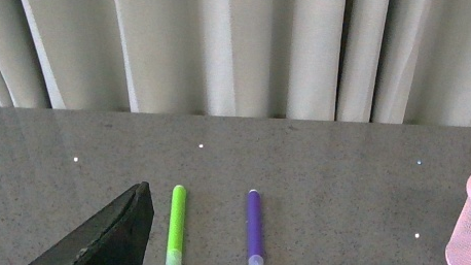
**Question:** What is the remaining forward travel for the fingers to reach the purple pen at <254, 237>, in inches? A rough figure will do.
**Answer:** 9

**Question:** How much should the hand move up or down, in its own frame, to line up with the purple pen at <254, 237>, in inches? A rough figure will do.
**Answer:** down by 10

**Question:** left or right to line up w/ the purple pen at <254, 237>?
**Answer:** left

